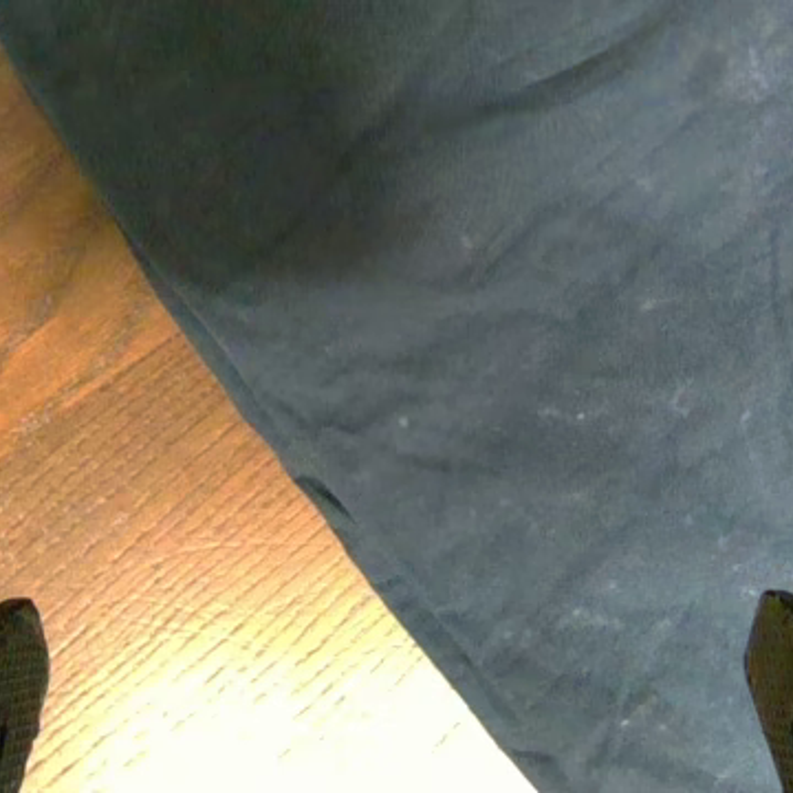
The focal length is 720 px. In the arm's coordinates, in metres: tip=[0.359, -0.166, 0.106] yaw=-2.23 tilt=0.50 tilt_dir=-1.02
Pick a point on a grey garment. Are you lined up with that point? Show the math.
Grey garment: pixel (624, 272)
Where the gripper would land: (317, 531)
Gap right in the image ≈ 0.088 m
Gap up in the image ≈ 0.076 m
Image right, in the arm's axes = (cos(yaw), sin(yaw)) = (cos(-2.23), sin(-2.23)) = (-0.612, -0.790)
Image up, in the arm's axes = (-sin(yaw), cos(yaw)) = (0.790, -0.612)
Move = gap right × image right + gap up × image up = 0.088 × (-0.612, -0.790) + 0.076 × (0.790, -0.612) = (0.006, -0.116) m
Target = tip + move = (0.359, -0.166) + (0.006, -0.116) = (0.365, -0.282) m
Length of the move = √(0.006² + (-0.116)²) = 0.116 m
Lined up (within 0.02 m)? 0.116 ≥ 0.02, so no
